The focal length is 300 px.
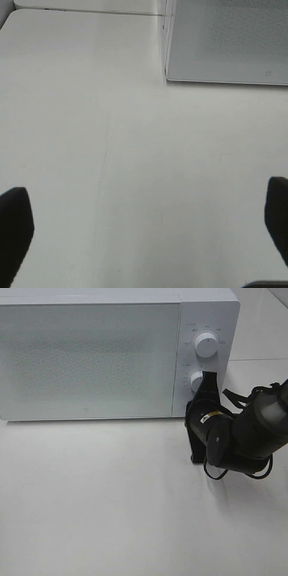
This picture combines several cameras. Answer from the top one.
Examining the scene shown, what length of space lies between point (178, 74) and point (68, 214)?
296 millimetres

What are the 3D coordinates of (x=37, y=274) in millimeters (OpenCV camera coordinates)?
(-115, 140, 332)

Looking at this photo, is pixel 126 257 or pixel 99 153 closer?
pixel 126 257

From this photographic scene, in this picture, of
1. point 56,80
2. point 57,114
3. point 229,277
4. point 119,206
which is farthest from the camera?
point 56,80

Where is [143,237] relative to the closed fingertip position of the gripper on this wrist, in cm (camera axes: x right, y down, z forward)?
(-0.4, 8.5, 23.8)

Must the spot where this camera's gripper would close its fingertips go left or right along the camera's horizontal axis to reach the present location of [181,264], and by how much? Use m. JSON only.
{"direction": "right", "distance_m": 0.040}

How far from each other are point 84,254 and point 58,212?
64 mm

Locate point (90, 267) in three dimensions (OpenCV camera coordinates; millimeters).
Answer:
(-59, 136, 338)

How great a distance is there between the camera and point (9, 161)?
0.43 meters

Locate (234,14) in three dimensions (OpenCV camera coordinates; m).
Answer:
(0.135, -0.194, 0.433)

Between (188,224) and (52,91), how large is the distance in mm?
324

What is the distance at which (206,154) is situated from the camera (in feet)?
1.45

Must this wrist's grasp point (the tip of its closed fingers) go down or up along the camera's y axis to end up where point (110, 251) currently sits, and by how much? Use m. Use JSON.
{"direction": "down", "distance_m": 0.097}

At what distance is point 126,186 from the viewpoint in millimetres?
404

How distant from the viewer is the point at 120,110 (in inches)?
19.53

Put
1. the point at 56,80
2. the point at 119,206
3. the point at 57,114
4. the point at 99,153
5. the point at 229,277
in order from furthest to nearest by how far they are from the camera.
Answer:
1. the point at 56,80
2. the point at 57,114
3. the point at 99,153
4. the point at 119,206
5. the point at 229,277

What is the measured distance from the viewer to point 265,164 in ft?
1.41

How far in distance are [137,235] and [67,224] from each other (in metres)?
0.09

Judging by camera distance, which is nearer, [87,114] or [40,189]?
[40,189]

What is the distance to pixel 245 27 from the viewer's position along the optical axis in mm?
450

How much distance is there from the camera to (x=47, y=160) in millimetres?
428

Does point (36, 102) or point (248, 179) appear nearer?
point (248, 179)

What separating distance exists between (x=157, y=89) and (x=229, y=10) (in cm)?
17.4

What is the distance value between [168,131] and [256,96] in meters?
0.18

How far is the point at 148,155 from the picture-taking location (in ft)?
1.43

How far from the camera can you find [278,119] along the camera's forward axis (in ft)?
1.60

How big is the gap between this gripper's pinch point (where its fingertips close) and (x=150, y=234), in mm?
254
